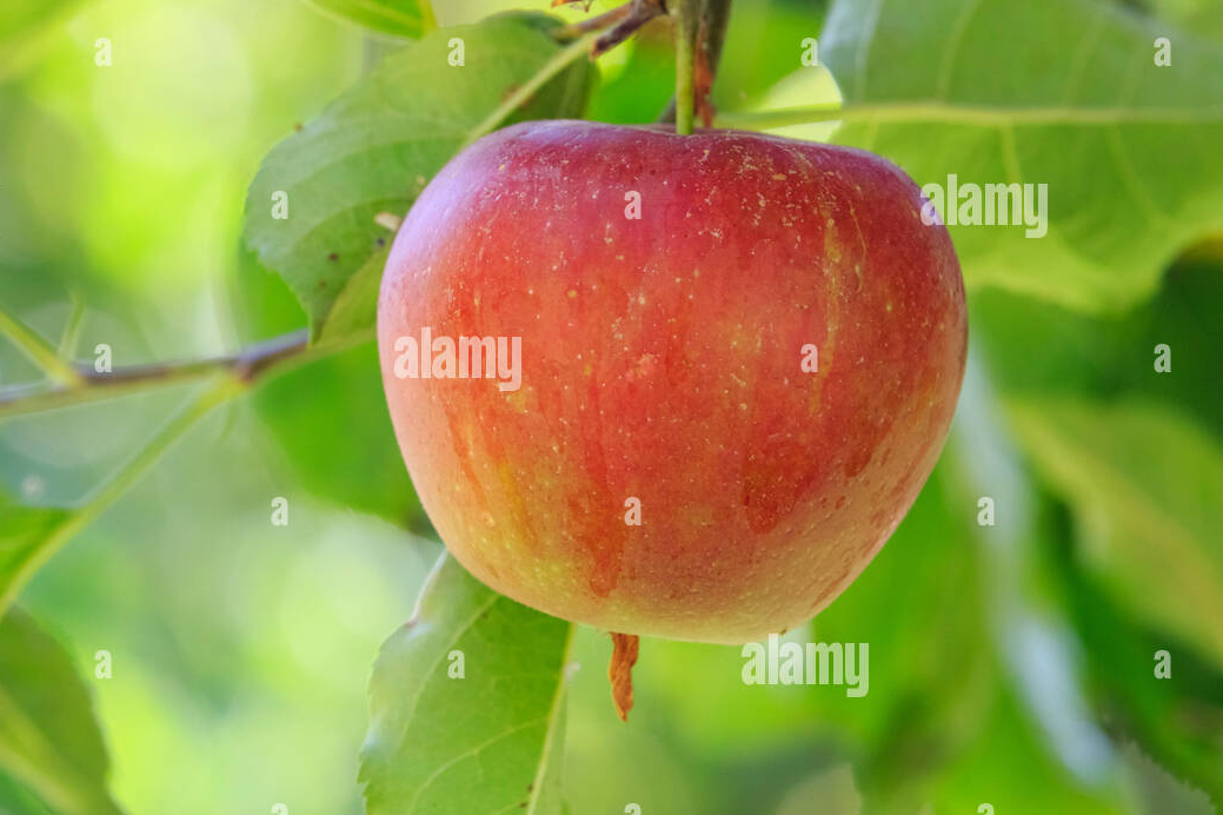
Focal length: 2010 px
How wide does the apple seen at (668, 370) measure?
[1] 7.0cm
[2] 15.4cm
1
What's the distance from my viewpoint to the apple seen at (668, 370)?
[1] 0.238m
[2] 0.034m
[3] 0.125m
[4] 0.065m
1
